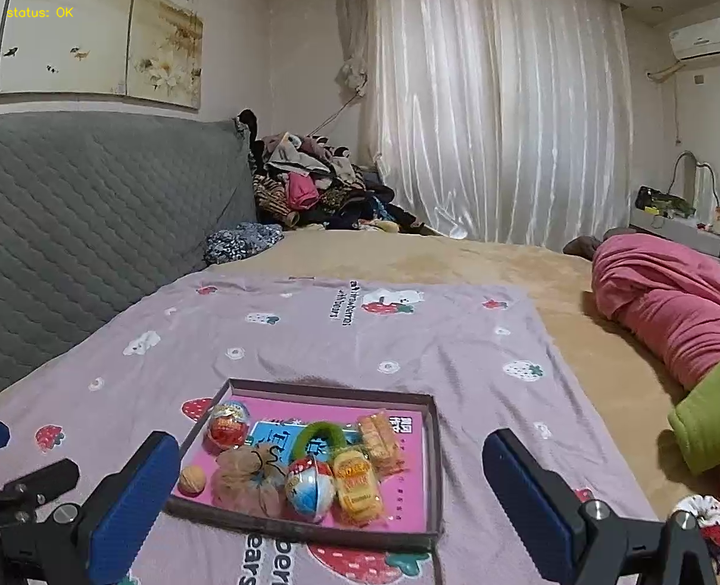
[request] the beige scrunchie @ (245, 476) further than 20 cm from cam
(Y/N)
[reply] Y
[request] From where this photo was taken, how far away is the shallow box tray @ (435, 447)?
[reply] 41.0 cm
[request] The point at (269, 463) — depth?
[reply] 35.5 cm
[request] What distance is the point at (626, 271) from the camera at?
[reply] 71.1 cm
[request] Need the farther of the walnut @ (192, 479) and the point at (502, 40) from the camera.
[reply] the point at (502, 40)
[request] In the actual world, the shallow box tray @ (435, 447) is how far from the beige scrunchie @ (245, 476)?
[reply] 22.7 cm
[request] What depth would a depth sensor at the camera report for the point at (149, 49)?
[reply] 110.6 cm
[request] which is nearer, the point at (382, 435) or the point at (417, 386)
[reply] the point at (382, 435)
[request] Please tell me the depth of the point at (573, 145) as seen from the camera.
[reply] 232.4 cm
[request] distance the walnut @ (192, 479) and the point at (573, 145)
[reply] 304.5 cm
